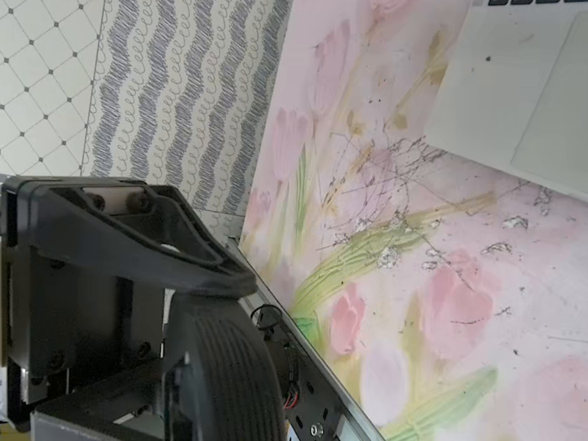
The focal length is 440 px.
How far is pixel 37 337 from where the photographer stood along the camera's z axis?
16.0 centimetres

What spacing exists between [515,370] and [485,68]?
7.33 inches

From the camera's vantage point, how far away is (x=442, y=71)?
0.374 metres

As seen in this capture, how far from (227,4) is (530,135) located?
1.687ft

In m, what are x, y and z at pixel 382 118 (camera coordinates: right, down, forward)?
(0.079, -0.088, 0.433)

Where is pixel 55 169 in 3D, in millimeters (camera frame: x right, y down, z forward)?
(-357, -70, 622)

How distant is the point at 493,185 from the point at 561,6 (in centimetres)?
10.2

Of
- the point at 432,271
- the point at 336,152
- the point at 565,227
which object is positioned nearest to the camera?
the point at 565,227

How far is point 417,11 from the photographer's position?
411 mm

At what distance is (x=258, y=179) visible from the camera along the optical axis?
2.248ft

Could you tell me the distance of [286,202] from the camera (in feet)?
1.949

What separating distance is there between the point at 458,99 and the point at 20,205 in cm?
30.0

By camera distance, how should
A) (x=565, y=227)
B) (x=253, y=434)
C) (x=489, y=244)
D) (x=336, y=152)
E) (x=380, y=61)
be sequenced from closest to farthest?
(x=253, y=434)
(x=565, y=227)
(x=489, y=244)
(x=380, y=61)
(x=336, y=152)

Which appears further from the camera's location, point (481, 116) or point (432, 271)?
point (432, 271)

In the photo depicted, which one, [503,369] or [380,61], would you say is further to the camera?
[380,61]

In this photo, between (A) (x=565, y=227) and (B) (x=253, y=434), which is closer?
(B) (x=253, y=434)

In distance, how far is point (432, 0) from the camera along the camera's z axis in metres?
0.394

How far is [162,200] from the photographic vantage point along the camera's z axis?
181 millimetres

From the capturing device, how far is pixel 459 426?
1.018 feet

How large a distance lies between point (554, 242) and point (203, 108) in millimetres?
539

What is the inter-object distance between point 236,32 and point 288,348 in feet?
1.478

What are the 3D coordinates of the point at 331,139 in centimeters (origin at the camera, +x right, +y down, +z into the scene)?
(3.8, -8.4, 51.0)

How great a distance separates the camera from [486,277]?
31.1 centimetres
